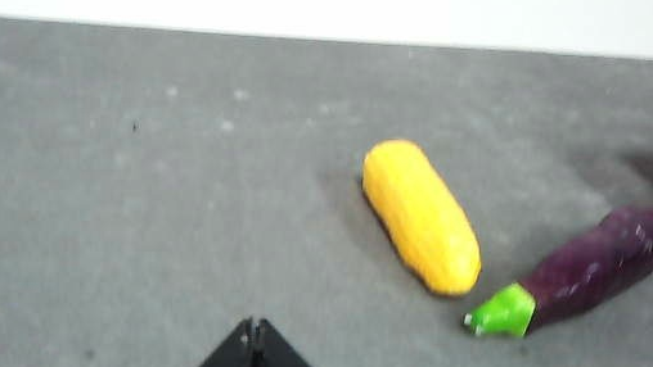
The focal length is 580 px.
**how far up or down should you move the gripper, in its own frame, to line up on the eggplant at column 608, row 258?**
Down by 6.2 cm.

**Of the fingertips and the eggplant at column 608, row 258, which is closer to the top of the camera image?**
The eggplant at column 608, row 258.

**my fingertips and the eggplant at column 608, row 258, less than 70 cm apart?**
Yes.

